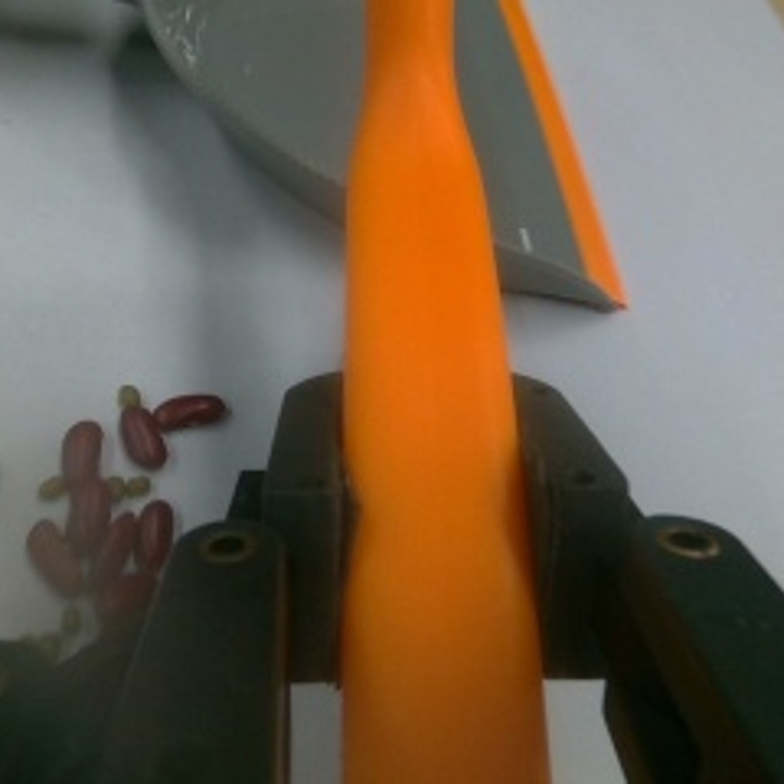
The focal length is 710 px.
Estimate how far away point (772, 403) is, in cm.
21.5
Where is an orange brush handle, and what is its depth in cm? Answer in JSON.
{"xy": [439, 628], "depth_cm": 7.5}
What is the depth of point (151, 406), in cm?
16.5
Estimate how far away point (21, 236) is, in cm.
18.0
